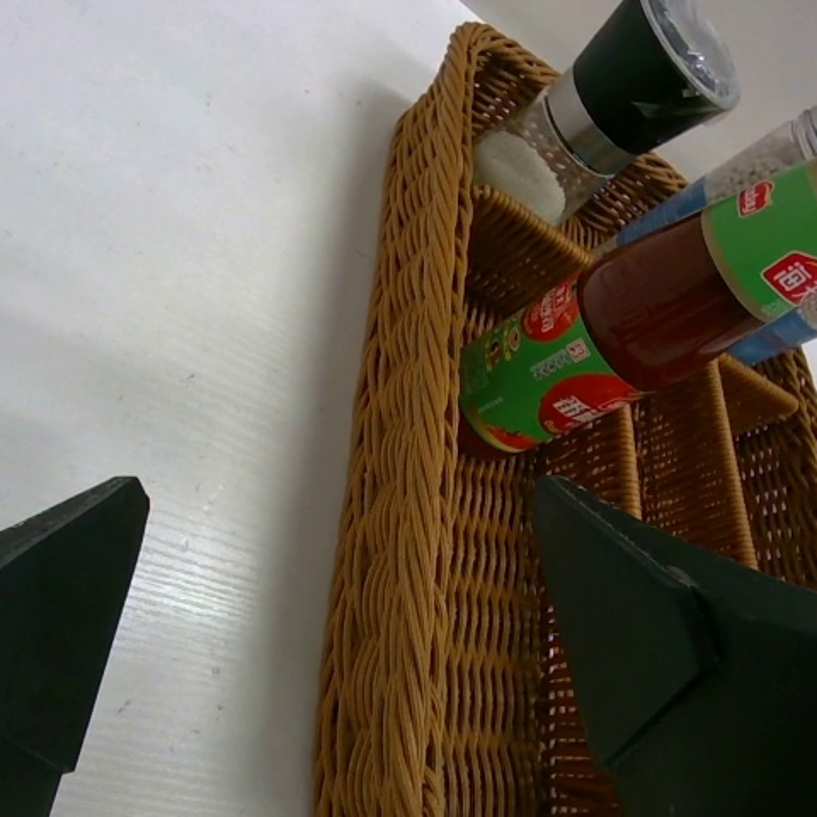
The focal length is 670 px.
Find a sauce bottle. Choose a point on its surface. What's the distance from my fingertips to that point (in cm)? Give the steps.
Where the fingertips would meet: at (335, 492), depth: about 14.9 cm
Sauce bottle: at (666, 302), depth: about 21.1 cm
Forward = object depth - fingertip depth = 21.1 - 14.9 = 6.2 cm
Right of the fingertips: about 10.4 cm
Down from the fingertips: about -5.4 cm
Total distance = sqrt(forward^2 + right^2 + down^2) = sqrt(6.2^2 + 10.4^2 + (-5.4)^2) = 13.3 cm
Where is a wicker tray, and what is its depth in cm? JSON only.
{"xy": [468, 727], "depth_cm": 24.6}
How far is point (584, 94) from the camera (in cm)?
27.0
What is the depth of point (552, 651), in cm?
27.4
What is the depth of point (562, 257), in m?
0.307
